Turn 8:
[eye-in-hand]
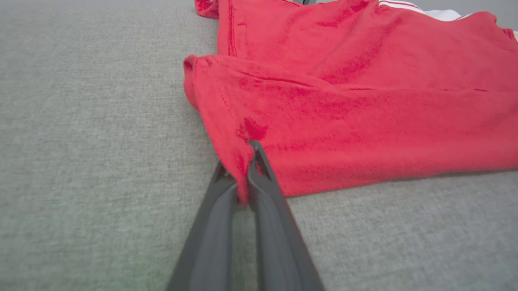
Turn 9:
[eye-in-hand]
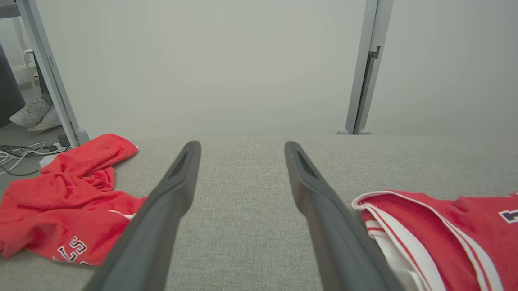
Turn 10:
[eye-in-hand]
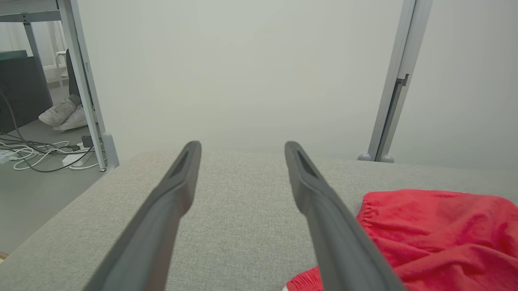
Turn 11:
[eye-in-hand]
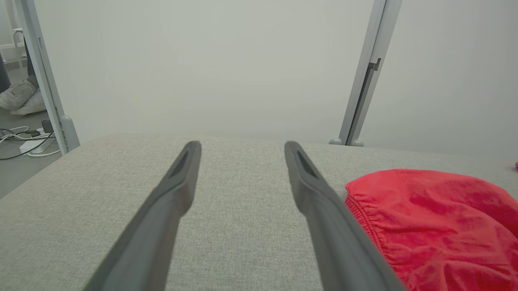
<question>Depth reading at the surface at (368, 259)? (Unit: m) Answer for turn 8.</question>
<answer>0.092m</answer>
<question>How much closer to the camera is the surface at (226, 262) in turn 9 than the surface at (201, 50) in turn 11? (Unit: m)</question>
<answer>0.409m</answer>
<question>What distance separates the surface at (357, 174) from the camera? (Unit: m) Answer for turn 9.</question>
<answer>0.320m</answer>
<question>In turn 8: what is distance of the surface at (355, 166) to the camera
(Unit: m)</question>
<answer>0.109m</answer>
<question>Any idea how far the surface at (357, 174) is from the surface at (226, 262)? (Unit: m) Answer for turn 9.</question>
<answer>0.214m</answer>
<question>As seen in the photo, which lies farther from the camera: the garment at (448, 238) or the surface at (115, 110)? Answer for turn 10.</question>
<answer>the surface at (115, 110)</answer>
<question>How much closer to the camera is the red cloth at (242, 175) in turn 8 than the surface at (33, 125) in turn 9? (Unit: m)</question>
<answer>1.141m</answer>
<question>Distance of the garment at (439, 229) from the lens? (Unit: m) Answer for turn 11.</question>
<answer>0.221m</answer>
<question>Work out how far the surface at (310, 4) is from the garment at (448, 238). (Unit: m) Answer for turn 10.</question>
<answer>0.591m</answer>
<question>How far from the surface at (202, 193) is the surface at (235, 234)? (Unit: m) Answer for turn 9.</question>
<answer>0.082m</answer>
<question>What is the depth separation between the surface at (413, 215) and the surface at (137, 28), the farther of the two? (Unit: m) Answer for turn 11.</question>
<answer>0.360m</answer>
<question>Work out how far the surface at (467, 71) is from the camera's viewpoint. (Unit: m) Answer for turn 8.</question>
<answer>0.184m</answer>
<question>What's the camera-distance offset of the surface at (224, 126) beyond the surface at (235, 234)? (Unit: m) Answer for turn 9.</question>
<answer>0.525m</answer>
